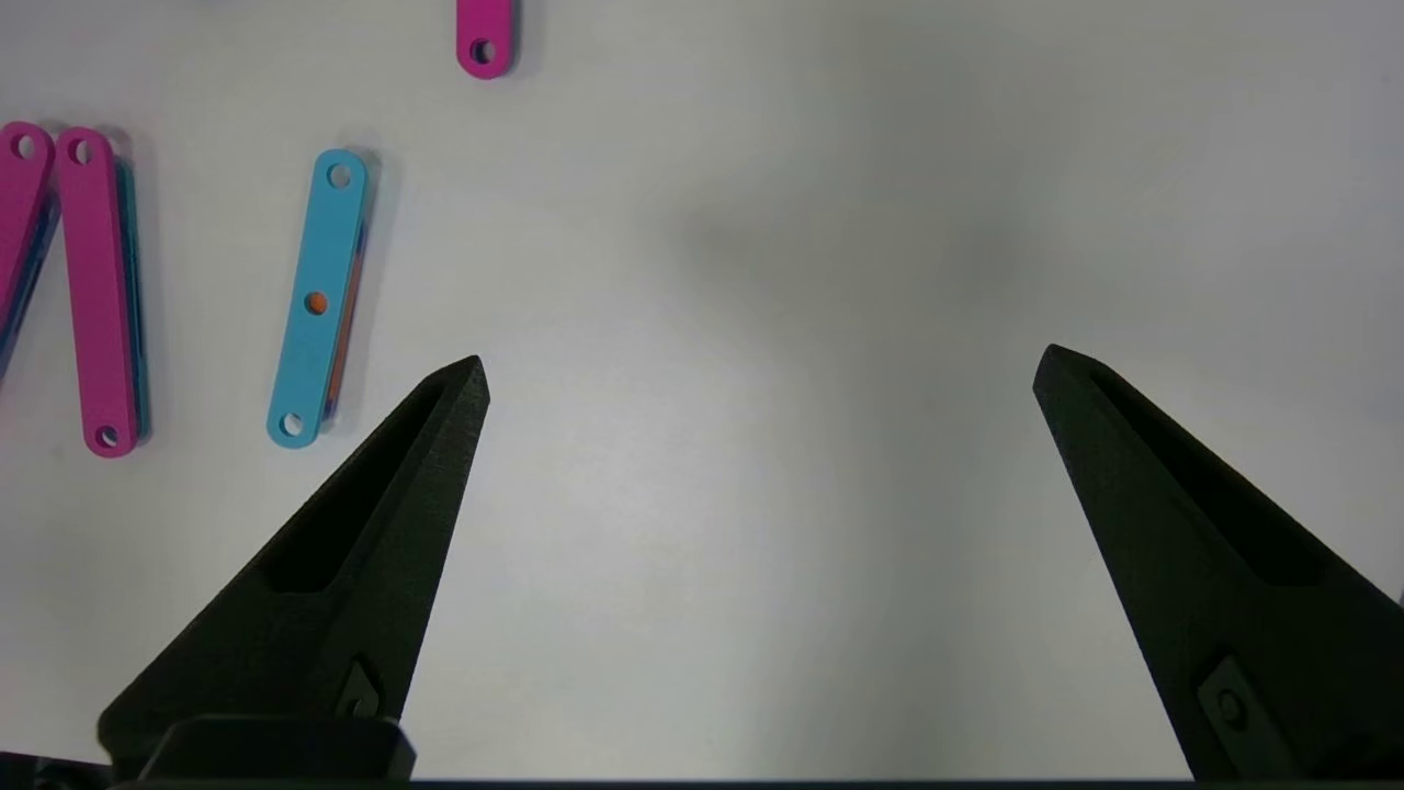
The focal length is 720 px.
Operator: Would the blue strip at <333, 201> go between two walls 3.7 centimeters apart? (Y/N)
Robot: Y
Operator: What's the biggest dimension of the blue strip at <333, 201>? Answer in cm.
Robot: ~11.8 centimeters
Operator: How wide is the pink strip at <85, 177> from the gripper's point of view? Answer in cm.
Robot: ~2.2 centimeters
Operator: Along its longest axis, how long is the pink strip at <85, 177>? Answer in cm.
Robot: ~12.9 centimeters
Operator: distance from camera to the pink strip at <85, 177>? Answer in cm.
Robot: ~27.4 centimeters
